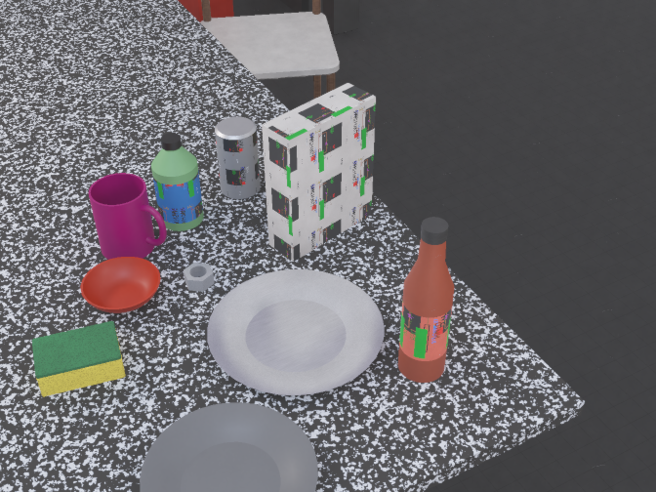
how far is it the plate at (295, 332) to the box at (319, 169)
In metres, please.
Around 0.24 metres.
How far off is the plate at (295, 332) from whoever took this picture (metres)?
Around 1.15 metres.
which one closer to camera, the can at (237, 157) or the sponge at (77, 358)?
The sponge.
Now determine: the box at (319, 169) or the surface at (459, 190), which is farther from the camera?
The surface at (459, 190).
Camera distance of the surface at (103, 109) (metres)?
Around 1.61 metres.
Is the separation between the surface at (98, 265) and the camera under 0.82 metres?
No.
